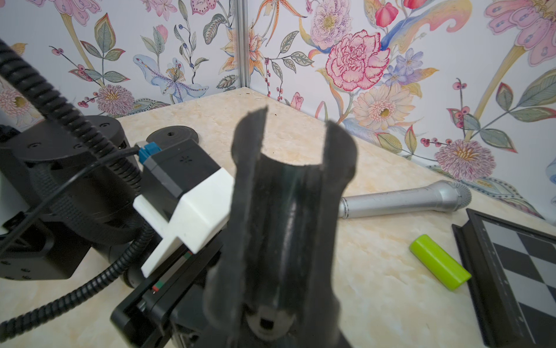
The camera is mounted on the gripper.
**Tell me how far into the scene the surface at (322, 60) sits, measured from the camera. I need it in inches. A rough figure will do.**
The surface at (322, 60) sits about 22in away.

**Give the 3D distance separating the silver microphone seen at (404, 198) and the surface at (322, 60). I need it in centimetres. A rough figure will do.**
They're about 41cm apart.

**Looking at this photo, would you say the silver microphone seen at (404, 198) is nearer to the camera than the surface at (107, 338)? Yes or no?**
no

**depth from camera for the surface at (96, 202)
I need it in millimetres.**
Approximately 123mm.

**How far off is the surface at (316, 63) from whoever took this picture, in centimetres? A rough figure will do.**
Estimated at 57cm.

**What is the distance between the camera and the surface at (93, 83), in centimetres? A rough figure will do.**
Looks like 51cm.

